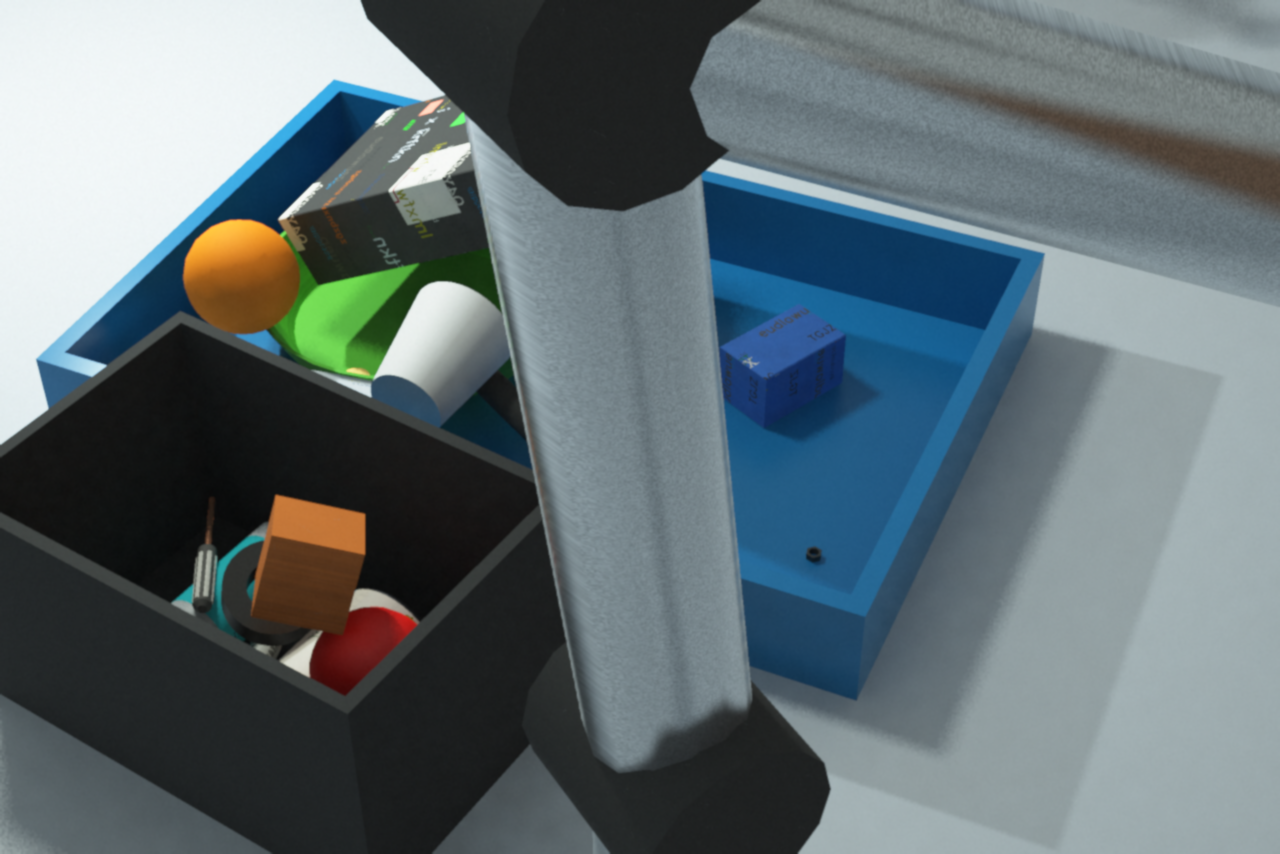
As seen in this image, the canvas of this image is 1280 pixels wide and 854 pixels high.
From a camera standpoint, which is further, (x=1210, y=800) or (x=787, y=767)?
(x=1210, y=800)

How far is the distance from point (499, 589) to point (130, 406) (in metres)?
0.292

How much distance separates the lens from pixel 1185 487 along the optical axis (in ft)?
4.550

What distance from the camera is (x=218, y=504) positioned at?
135.1 cm

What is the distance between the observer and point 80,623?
1.124 meters

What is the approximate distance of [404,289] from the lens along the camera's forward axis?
1547 mm

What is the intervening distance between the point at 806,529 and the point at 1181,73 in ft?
2.335

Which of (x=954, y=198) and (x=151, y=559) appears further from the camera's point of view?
(x=151, y=559)

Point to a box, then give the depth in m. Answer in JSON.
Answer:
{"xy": [782, 365], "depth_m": 1.410}

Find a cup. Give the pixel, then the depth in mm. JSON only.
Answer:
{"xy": [442, 353], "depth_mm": 1330}

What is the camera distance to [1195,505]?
4.505ft

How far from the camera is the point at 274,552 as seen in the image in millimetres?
1077

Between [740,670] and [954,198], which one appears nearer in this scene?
[954,198]

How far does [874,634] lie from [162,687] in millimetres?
428

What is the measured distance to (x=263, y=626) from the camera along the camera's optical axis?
1.174 m

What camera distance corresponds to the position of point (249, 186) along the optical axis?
1547mm

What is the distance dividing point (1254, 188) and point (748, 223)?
0.890 m

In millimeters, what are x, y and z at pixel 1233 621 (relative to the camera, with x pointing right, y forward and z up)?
(382, 1291, -125)

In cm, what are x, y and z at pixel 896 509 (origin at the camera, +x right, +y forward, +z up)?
(16.1, 126.1, -5.2)
